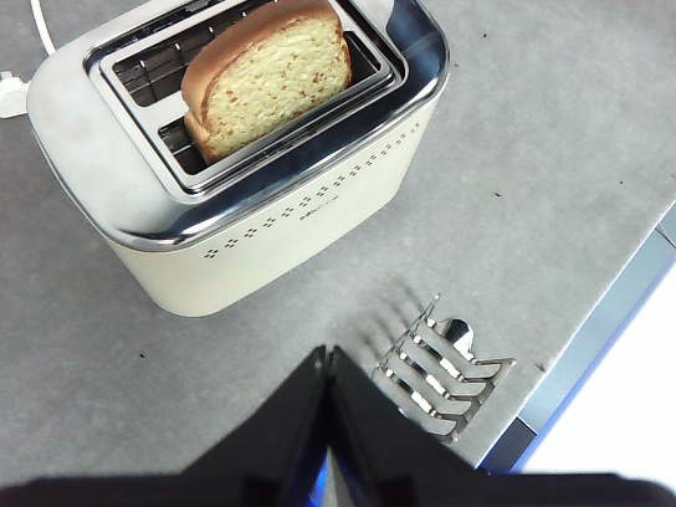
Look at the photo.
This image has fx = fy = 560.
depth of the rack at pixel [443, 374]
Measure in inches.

around 18.8 inches

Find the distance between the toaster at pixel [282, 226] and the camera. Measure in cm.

around 37.0 centimetres

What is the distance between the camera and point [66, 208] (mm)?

around 492 millimetres

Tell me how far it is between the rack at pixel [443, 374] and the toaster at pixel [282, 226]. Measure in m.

around 0.203 metres

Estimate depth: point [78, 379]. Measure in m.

around 0.444 metres

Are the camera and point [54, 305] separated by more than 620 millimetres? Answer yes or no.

no

